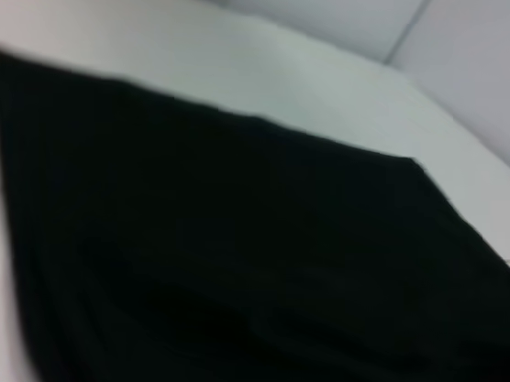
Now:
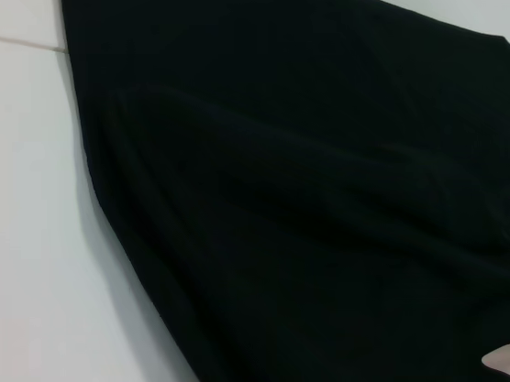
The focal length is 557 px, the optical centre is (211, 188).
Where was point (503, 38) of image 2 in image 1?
[409, 159]
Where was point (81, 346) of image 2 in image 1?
out of view
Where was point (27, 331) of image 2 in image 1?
out of view
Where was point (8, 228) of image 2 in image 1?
out of view
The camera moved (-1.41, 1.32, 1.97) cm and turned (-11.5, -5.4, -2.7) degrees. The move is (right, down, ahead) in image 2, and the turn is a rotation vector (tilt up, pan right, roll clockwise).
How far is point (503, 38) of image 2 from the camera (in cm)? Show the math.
Match in image 1: (409, 159)
Lens distortion: small
Corrected for the turn = (409, 159) rotated by (11.5, 5.4, 2.7) degrees = (482, 52)
Shift in x = 482 - 503 = -21 px
Pixels from centre = 482 - 211 = 271 px
Depth = (focal length × move right - pixels from centre × move ahead) / shift = (557 × (-1.41) - 271 × 1.97) / (-21) = (-785.37 - 533.87) / (-21) = -1319.24 / (-21) = 62.8 cm
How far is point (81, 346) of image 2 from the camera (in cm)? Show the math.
Match in image 1: out of view, so can't triangulate
Depth ≈ 20.3 cm
